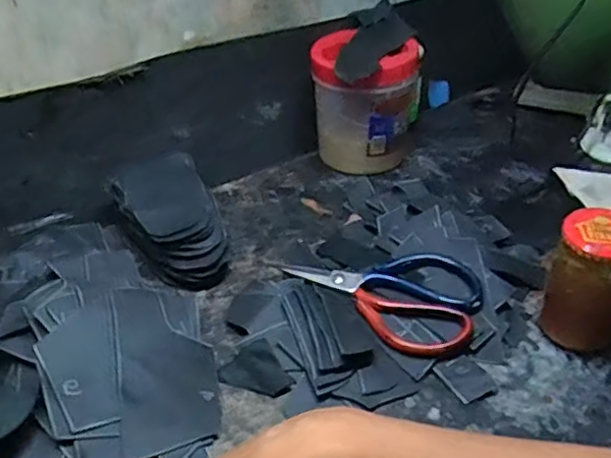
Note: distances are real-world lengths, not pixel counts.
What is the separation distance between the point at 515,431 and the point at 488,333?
9.0 cm

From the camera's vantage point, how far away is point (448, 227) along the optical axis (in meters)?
0.625

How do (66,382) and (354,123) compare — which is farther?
(354,123)

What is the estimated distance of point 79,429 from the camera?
461mm

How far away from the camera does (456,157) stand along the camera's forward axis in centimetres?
81.9

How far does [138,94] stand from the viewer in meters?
0.691

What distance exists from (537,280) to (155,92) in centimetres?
43.6

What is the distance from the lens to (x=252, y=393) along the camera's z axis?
521 millimetres

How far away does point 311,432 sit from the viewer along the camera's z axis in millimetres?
330

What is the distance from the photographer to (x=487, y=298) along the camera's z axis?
22.59 inches

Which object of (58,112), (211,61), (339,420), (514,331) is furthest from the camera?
(211,61)

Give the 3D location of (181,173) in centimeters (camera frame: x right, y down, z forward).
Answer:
(-13.0, -5.8, 68.7)

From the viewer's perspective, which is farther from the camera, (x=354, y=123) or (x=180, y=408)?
(x=354, y=123)

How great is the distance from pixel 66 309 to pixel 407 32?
1.625 feet

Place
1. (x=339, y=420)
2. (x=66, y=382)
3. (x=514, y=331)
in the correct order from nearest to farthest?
(x=339, y=420) → (x=66, y=382) → (x=514, y=331)

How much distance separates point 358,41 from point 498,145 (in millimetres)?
235

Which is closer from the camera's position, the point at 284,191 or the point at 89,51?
the point at 89,51

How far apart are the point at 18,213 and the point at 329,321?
0.372 meters

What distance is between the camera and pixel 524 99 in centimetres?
86.5

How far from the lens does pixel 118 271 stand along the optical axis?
1.837 feet

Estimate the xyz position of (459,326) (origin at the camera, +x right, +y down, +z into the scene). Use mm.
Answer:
(129, 82, 551)

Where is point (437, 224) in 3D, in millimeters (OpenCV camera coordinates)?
(126, -4, 626)

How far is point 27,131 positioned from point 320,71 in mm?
314
